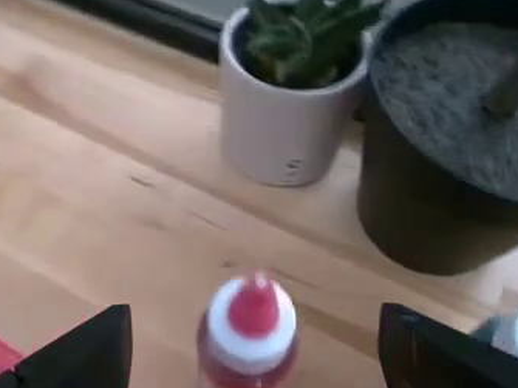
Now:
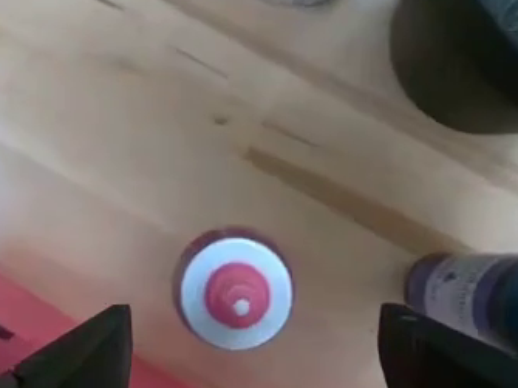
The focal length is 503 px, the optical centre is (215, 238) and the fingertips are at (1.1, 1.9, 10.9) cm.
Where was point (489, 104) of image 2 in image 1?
[440, 232]
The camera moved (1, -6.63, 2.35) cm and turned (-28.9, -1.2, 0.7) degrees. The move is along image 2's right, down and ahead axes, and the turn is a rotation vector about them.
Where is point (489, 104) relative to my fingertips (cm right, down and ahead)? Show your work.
In image 1: (440, 232)
Lens distortion: small
With the camera's turn undone = (440, 232) rotated by (28.9, 1.2, -0.7) degrees = (487, -53)
Shift in y = -53 - 104 = -157 px
Pixels from centre = -53 - 238 = -291 px
Depth = (focal length × move down - pixels from centre × move ahead) / shift = (503 × (-6.63) - (-291) × 2.35) / (-157) = (-3334.89 - (-683.85)) / (-157) = -2651.04 / (-157) = 16.9 cm
Right of the camera = (x - centre x) × depth / focal length = (489 - 215) × 16.9 / 503 = 9.2 cm
Down from the camera = (y - centre y) × depth / focal length = (104 - 238) × 16.9 / 503 = -4.5 cm
Offset = (right, down, depth) - fingertips = (9.2, -4.5, 16.9) - (1.1, 1.9, 10.9) = (8.1, -6.4, 6.0) cm
Between the fingers? no
